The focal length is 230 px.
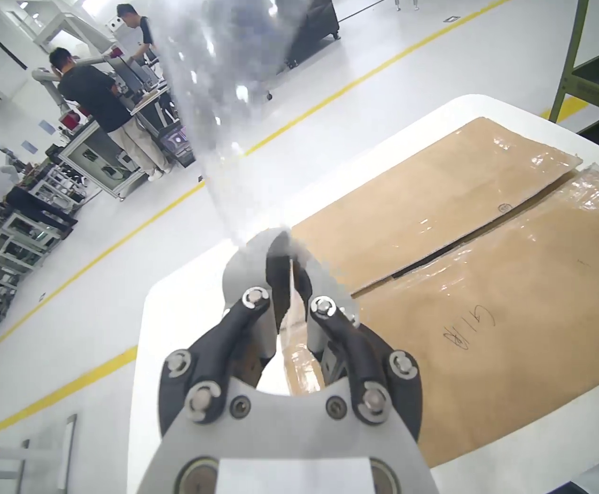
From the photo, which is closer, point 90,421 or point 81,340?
point 90,421

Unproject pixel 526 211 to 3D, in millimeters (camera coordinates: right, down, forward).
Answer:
(190, -29, 183)

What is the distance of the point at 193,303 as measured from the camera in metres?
0.528

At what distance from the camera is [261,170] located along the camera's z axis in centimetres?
194.1

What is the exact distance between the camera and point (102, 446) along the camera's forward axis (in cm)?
109.0

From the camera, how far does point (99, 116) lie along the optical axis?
2153mm

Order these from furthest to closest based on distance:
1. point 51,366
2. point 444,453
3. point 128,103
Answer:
point 128,103 → point 51,366 → point 444,453

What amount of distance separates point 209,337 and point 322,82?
288.2cm

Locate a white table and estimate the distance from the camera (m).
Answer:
(177, 336), 0.502 m

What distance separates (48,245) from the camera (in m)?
3.412

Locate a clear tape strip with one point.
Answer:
[219, 139]

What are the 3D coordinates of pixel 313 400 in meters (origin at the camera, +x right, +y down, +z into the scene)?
(0.004, 0.042, 0.061)

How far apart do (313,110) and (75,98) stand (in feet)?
7.635

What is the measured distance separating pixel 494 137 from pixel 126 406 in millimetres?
1844

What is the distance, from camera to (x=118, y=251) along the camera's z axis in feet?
7.537

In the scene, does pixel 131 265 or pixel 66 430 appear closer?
pixel 66 430

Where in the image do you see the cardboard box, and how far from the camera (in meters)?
[469, 304], 0.167 meters

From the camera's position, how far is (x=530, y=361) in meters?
0.136

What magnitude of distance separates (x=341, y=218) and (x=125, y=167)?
365.8 centimetres

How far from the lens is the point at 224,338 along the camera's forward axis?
7.8 cm
